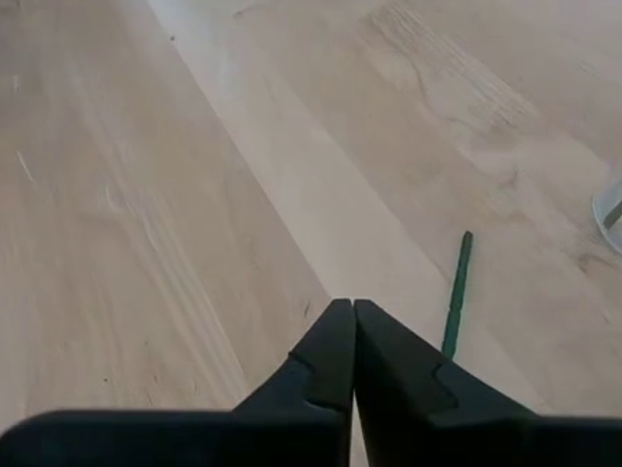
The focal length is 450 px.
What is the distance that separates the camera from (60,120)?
0.293 meters

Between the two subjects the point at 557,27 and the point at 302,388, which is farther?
the point at 557,27

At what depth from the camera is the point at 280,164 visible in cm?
24.2

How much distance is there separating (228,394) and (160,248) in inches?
3.32

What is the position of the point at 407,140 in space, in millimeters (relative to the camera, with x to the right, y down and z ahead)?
(50, -48, 234)

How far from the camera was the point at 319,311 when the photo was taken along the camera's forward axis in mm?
196

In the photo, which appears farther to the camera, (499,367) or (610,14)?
(610,14)

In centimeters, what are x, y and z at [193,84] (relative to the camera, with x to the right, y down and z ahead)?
(-7.5, -9.5, 28.8)

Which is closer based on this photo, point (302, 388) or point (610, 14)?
point (302, 388)

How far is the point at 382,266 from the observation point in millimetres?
201

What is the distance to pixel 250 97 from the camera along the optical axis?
10.72 inches

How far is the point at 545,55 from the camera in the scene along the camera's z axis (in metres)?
0.247

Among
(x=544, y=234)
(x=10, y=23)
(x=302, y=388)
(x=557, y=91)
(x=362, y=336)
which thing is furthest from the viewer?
(x=10, y=23)

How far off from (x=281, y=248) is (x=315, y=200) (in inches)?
1.18

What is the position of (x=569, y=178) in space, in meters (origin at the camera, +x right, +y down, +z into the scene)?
(0.119, -0.025, 0.206)

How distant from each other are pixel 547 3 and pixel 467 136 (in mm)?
114

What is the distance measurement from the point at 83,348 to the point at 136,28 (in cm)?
24.0

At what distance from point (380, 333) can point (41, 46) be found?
0.375 metres

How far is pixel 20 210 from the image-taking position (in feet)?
0.850

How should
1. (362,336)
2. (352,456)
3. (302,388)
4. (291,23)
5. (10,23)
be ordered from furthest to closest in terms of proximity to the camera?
1. (10,23)
2. (291,23)
3. (352,456)
4. (362,336)
5. (302,388)

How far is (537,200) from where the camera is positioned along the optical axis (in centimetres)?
20.3

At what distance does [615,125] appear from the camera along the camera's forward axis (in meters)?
0.216

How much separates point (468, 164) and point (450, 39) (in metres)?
0.093
